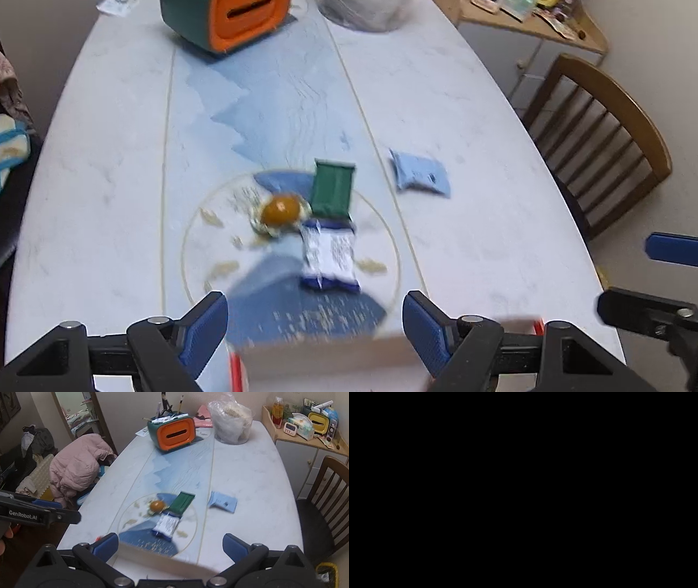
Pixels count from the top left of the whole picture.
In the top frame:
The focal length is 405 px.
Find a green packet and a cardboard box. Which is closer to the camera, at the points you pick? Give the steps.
Green packet: pixel (332, 189), depth ≈ 50.2 cm
Cardboard box: pixel (320, 359), depth ≈ 32.4 cm
Depths: 32.4 < 50.2
Answer: cardboard box
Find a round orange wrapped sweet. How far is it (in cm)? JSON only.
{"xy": [280, 211], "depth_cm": 45.0}
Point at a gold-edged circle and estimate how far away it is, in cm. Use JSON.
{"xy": [191, 232], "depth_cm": 44.7}
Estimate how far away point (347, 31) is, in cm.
74.3
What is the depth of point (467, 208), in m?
0.532
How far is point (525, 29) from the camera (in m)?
0.885
